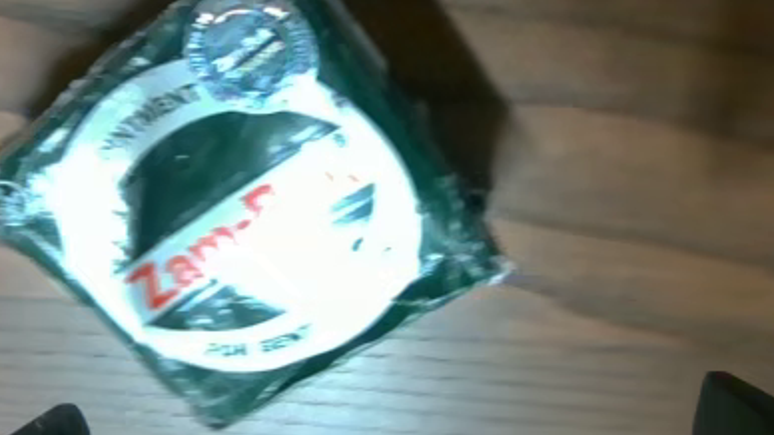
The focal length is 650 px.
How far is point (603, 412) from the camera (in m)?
0.15
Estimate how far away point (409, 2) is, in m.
0.11
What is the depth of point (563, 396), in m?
0.15
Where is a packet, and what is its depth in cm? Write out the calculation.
Pixel: (228, 190)
Endpoints: (113, 48), (328, 365)
Size in pixels = sqrt((328 - 113)^2 + (365 - 48)^2) = 383 px
Actual size: about 6.1 cm
Distance from the camera = focal length * actual size / size in pixels = 650 * 6.1 / 383 = 10.4 cm
